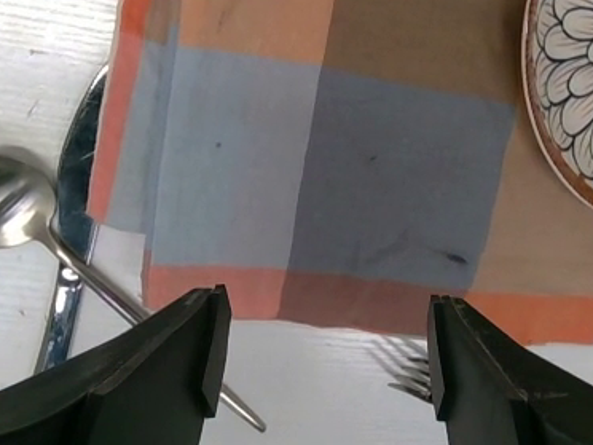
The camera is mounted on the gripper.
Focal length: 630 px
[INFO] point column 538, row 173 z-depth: 0.32 meters
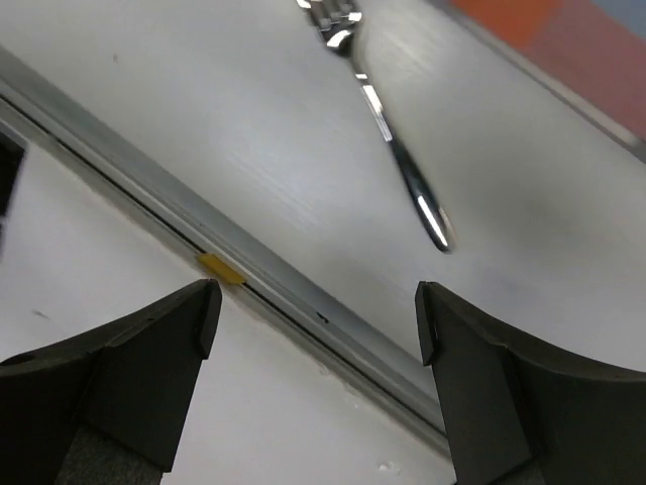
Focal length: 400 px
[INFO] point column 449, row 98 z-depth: 0.22 meters
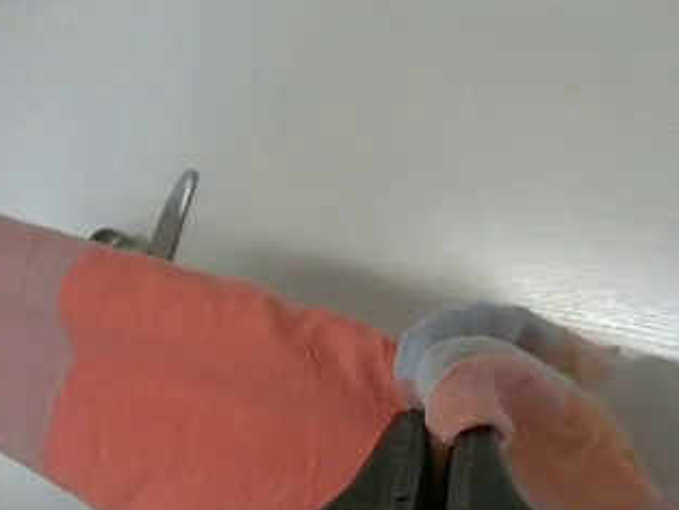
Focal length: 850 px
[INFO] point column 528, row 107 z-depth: 0.49 meters
